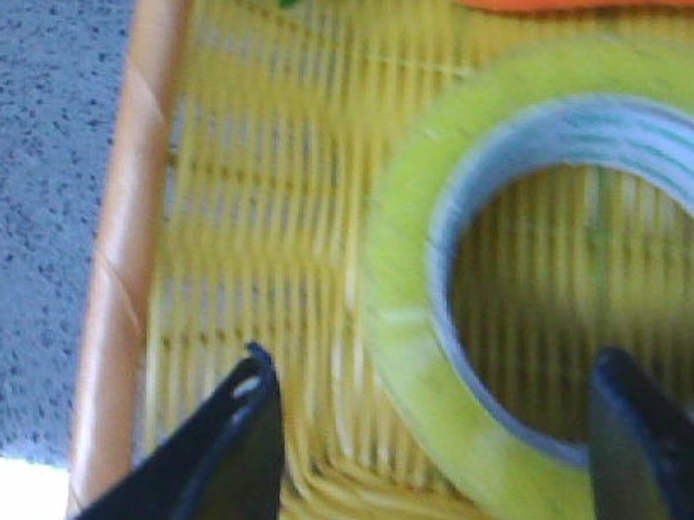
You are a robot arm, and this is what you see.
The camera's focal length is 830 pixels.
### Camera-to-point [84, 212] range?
The camera is 266 millimetres from point [84, 212].

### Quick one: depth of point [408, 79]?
Roughly 247 millimetres.

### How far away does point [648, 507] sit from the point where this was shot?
About 85 millimetres from the camera.

